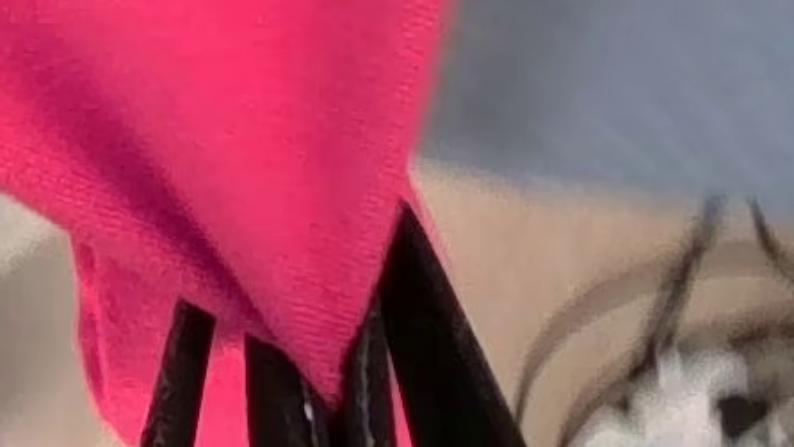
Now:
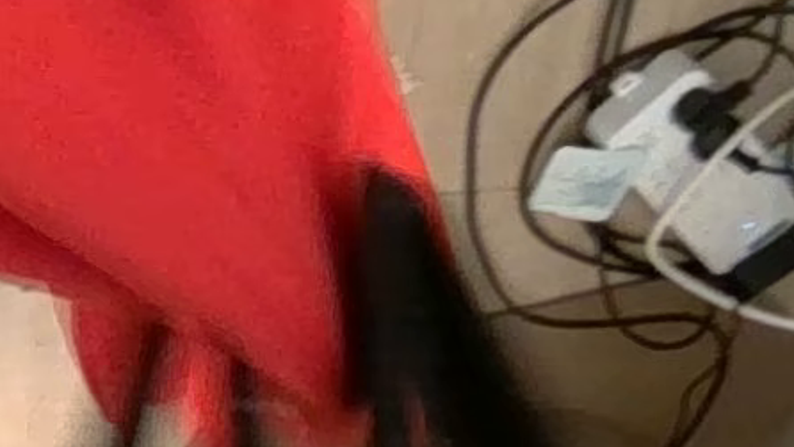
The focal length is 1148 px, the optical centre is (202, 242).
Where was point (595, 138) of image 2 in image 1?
[635, 418]
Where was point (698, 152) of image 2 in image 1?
out of view
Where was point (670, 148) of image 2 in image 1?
[703, 443]
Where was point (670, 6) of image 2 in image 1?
[717, 297]
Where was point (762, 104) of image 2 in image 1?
[790, 397]
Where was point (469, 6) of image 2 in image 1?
[537, 275]
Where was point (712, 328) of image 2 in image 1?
out of view
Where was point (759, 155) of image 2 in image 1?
out of view
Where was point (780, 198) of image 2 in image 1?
out of view
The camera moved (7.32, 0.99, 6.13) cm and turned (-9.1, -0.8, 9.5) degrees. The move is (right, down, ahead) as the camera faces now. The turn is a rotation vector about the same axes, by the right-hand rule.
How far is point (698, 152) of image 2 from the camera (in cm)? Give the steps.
Same point in image 1: out of view, so can't triangulate
Depth ≈ 95.8 cm
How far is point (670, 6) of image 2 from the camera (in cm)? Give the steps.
Same point in image 1: (717, 297)
Lens distortion: small
Corrected for the turn = (717, 297) rotated by (9.1, 0.8, -9.5) degrees = (729, 26)
Parallax in x = 729 - 670 = 59 px
Pixels from centre = 729 - 202 = 527 px
Depth = (focal length × move right - pixels from centre × move ahead) / parallax = (1148 × 7.32 - 527 × 6.13) / 59 = (8403.36 - 3230.51) / 59 = 5172.85 / 59 = 87.7 cm
